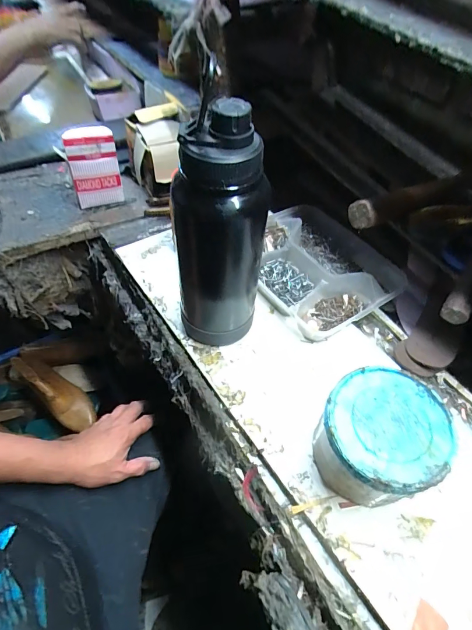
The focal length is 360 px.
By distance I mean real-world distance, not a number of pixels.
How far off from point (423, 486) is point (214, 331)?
24.6 cm

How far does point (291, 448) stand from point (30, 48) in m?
1.115

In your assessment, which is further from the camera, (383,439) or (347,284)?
(347,284)

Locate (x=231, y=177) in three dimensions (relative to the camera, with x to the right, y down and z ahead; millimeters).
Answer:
(-3, -106, 278)

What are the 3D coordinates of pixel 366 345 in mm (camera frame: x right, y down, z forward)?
(165, 39, 456)

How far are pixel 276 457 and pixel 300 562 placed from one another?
3.52 inches

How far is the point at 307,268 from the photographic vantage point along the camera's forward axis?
1.627ft

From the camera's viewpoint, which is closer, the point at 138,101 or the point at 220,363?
the point at 220,363

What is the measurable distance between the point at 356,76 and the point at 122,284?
1.762ft

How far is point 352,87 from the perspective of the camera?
65.2 centimetres

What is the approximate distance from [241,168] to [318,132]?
1.480ft

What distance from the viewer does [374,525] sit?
1.061 feet

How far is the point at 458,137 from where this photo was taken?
61.0 centimetres

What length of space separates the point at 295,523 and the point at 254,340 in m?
0.198

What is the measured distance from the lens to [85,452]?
19.10 inches

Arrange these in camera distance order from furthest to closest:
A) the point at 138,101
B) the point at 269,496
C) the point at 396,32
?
the point at 138,101 > the point at 269,496 > the point at 396,32

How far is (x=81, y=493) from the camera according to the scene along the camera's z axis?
0.484 metres

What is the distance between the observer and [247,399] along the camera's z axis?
39.5cm

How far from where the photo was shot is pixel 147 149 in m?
0.566

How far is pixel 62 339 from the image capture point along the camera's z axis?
911 mm

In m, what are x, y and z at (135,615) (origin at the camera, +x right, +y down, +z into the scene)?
(-0.124, 0.369, 0.444)

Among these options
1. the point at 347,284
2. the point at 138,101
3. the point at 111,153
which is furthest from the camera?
the point at 138,101

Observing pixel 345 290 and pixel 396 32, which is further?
pixel 345 290
